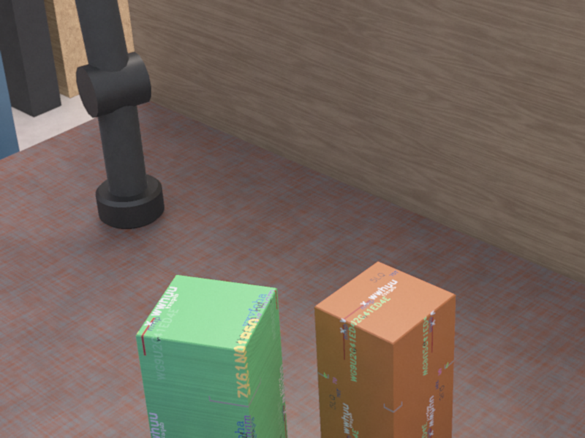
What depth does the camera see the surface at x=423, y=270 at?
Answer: 1.20 metres
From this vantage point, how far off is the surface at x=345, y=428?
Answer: 0.85 metres
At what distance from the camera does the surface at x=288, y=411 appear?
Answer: 1.03 metres
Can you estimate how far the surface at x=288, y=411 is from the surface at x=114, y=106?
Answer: 0.40 metres
